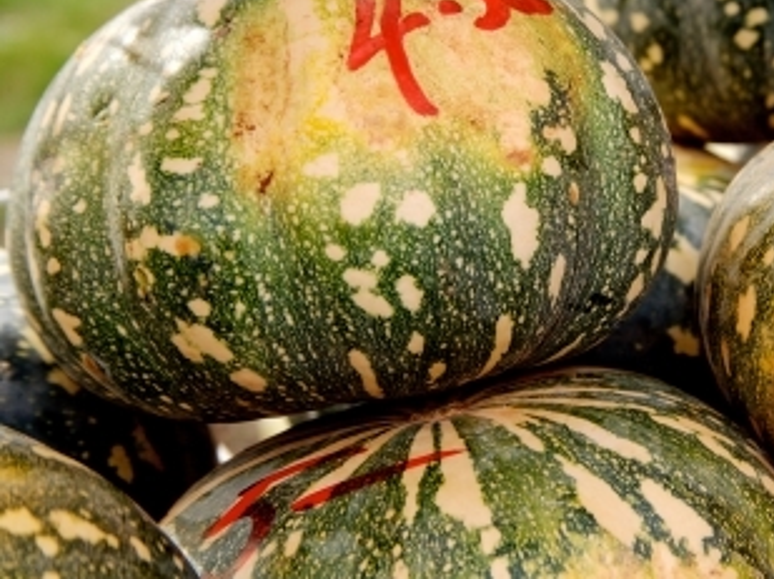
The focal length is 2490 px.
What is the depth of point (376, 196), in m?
0.954
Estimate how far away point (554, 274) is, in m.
0.986
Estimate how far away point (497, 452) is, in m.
0.973
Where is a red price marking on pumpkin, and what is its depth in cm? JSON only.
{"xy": [404, 23], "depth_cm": 98.6}
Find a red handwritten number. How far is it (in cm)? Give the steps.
Pixel: (306, 502)
Endpoints: (206, 537), (464, 449)
Apparent span = sqrt((464 - 206)^2 + (537 - 449)^2) = 273 px
Physical span: about 10.7 cm
Depth = focal length * physical span / apparent span = 2490 * 10.7 / 273 = 97.6 cm
